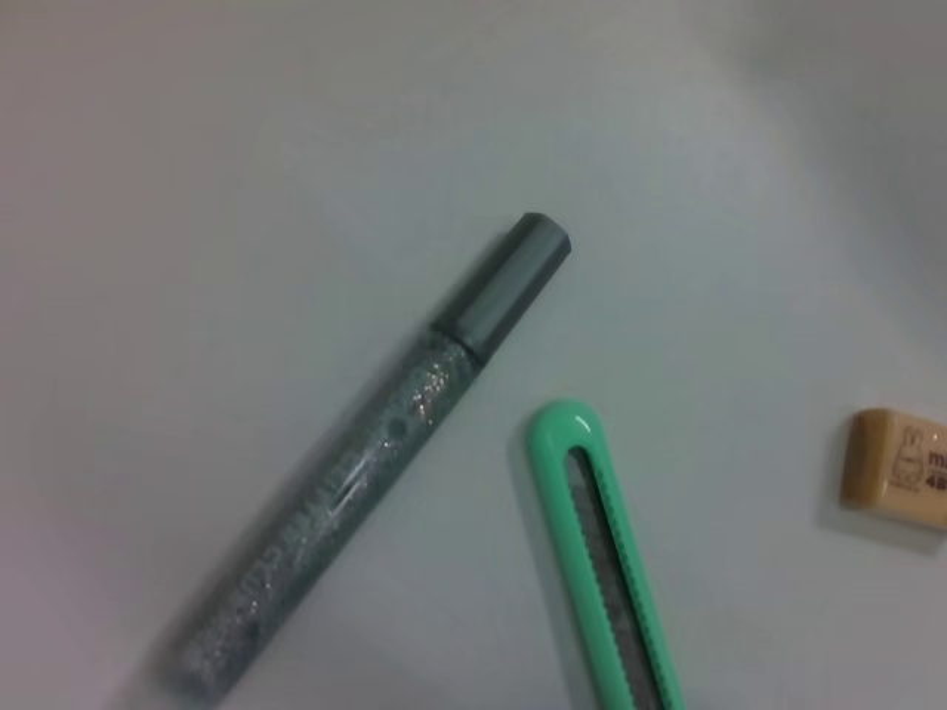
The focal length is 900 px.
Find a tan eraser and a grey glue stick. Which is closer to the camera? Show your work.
Tan eraser: at (897, 471), depth ~ 20.3 cm
Grey glue stick: at (372, 475), depth ~ 17.0 cm
Depths: 17.0 < 20.3
Closer to the camera: grey glue stick
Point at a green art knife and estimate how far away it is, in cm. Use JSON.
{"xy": [611, 562], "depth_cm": 19.0}
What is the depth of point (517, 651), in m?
0.187
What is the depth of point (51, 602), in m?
0.167
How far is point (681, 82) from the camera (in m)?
0.210
